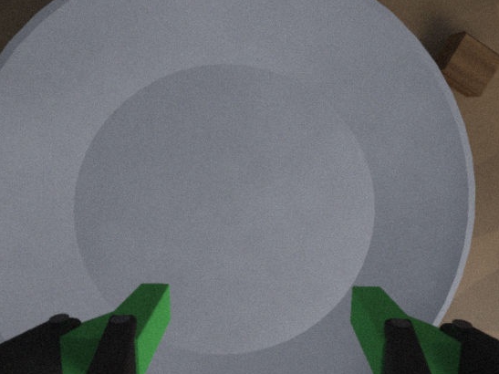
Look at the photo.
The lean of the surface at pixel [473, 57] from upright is 90 deg.
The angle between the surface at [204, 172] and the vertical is 90 deg.
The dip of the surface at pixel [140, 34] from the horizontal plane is 25 deg.
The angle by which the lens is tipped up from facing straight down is 12 deg.
